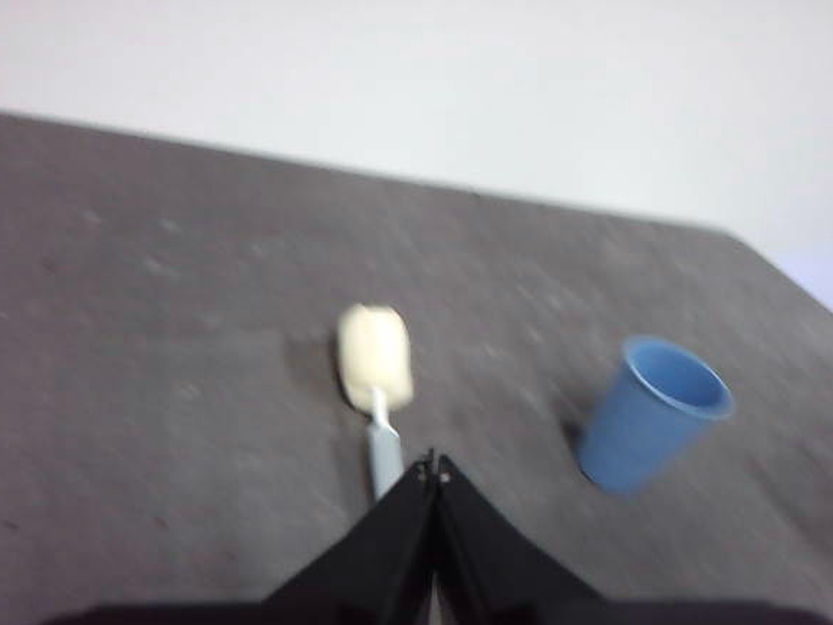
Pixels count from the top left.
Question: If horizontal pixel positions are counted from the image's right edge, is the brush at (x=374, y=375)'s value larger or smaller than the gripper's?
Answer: larger

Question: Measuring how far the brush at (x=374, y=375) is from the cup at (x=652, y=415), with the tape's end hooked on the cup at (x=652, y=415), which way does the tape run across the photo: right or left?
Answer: left

